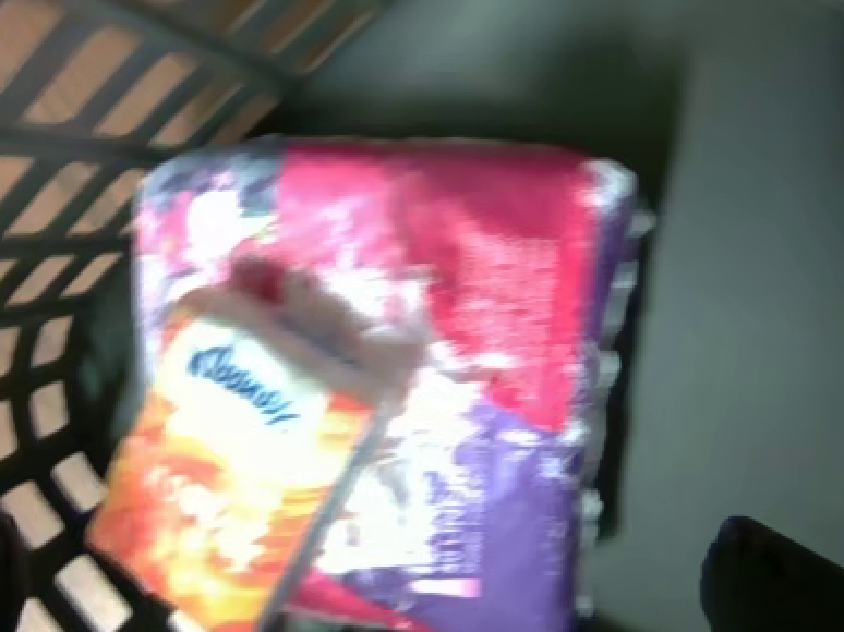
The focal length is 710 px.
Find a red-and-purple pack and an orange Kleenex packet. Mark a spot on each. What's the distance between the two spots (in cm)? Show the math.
Red-and-purple pack: pixel (485, 327), depth ≈ 16.8 cm
Orange Kleenex packet: pixel (236, 467), depth ≈ 16.3 cm
Offset in the image plane ≈ 6.6 cm
Depth offset = 16.8 − 16.3 = 0.5 cm
Distance = √(offset in the image plane² + depth offset²) = √(6.6² + 0.5²) = 6.6 cm
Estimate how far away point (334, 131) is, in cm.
22.3
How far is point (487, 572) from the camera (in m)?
0.183
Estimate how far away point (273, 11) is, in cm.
16.8
